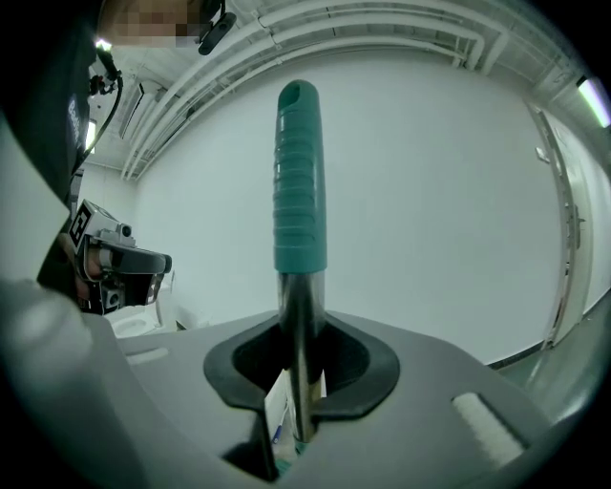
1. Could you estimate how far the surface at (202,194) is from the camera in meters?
roughly 1.039 metres
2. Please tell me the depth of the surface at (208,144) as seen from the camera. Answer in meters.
roughly 1.058 metres
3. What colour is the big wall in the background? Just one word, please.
White
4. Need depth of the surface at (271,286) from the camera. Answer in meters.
roughly 0.794 metres
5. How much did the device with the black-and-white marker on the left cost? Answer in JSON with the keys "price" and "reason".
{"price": null, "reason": "The photo doesn't show what it cost."}
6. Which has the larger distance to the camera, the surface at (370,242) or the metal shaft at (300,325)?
the surface at (370,242)
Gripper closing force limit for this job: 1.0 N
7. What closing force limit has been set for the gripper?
It's set to 1.0 N.
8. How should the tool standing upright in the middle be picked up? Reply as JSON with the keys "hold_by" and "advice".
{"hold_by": "the ridged handle", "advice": "Grip it firmly around the ridges and keep it upright while lifting it clear of its surroundings."}
